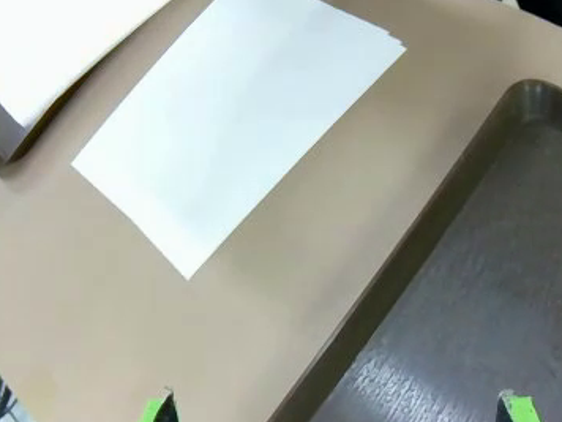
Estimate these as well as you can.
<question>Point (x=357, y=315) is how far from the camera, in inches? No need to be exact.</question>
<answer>16 in</answer>
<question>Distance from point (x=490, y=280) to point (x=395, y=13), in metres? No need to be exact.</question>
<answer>0.29 m</answer>
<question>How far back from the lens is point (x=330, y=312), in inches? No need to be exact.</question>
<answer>18 in</answer>
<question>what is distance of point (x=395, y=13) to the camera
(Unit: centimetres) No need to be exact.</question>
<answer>54 cm</answer>
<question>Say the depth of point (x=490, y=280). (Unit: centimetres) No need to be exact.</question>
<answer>41 cm</answer>
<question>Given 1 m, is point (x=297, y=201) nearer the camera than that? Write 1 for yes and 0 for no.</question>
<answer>1</answer>
